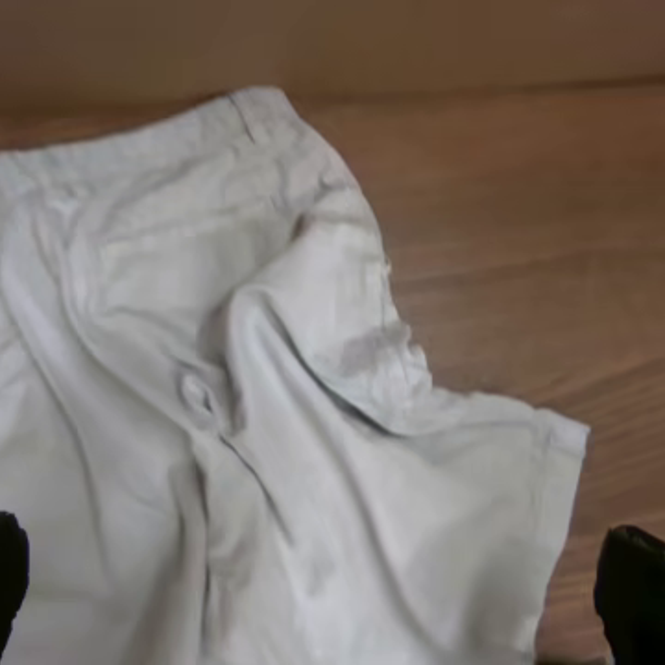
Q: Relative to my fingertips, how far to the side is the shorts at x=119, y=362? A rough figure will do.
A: 14 centimetres to the left
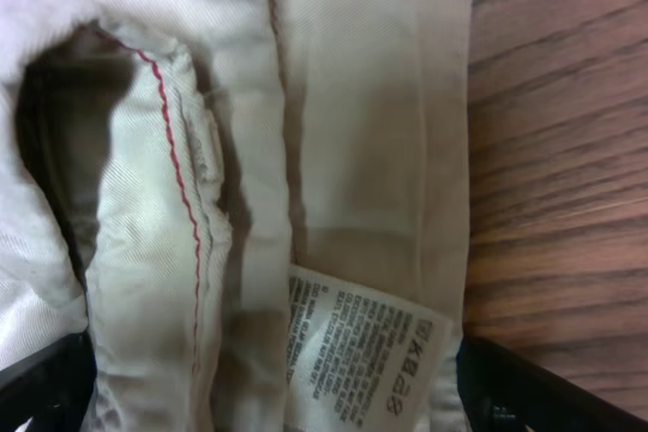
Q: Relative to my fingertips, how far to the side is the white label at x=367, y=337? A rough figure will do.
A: 2 centimetres to the right
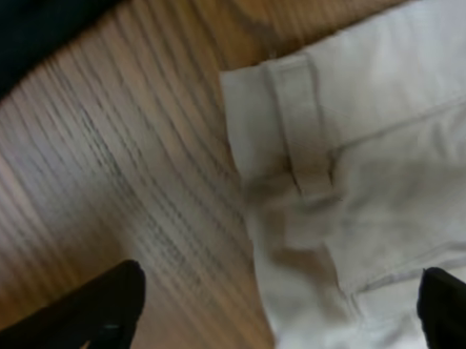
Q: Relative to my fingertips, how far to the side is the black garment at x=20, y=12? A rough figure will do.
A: 9 centimetres to the left
